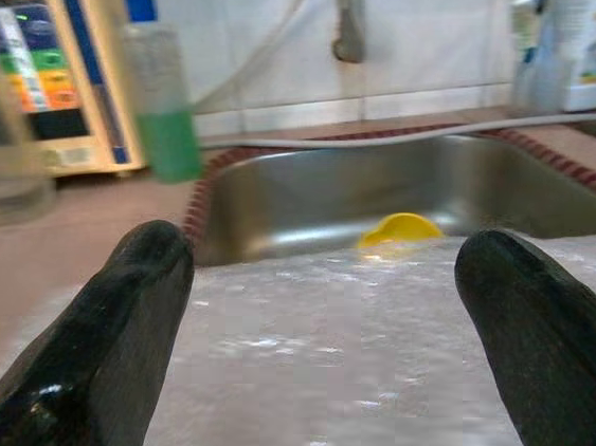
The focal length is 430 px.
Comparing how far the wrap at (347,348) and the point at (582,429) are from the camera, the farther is the wrap at (347,348).
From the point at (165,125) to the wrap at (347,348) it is 34.5 cm.
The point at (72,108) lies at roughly 45.1 cm from the camera.
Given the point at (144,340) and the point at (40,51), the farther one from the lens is the point at (40,51).
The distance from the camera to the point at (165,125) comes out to 46.3 cm.
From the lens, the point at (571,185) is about 44.9 cm away.
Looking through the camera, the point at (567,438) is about 6.6 cm away.
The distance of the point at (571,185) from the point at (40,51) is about 56.3 cm.
